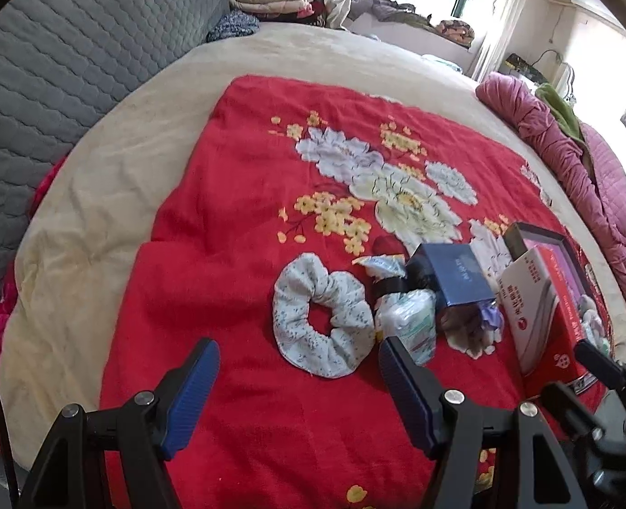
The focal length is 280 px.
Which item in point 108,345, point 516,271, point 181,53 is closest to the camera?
point 108,345

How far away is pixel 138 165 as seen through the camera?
0.328m

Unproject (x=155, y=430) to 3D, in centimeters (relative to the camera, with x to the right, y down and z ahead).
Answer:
(-4.5, 5.0, 5.8)

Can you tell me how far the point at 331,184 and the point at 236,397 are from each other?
29.9 cm

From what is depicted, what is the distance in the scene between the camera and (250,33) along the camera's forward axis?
0.947 m

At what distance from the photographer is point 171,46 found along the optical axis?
63.2 centimetres

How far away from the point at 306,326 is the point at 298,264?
0.056 m

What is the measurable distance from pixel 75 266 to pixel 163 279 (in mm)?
126

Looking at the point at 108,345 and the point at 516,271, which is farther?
the point at 516,271

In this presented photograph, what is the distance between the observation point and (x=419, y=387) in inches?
3.11

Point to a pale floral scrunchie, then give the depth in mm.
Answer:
(322,314), 258 mm

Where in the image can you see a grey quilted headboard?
[55,87]

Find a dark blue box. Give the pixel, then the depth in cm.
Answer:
[458, 276], 25.2 cm

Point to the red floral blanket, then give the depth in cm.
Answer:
[258, 232], 29.0 cm

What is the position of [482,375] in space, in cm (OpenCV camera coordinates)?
(19.8, 13.6, 25.5)

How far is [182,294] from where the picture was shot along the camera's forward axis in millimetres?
227

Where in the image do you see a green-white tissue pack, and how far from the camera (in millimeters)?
[408, 322], 214 millimeters

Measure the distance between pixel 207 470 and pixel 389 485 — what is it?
0.155 meters

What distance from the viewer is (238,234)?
0.287 meters

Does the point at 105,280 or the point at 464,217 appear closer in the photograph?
the point at 105,280

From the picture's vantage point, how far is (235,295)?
0.239 meters

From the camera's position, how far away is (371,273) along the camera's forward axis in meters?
0.291

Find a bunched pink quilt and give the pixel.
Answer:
[598,204]
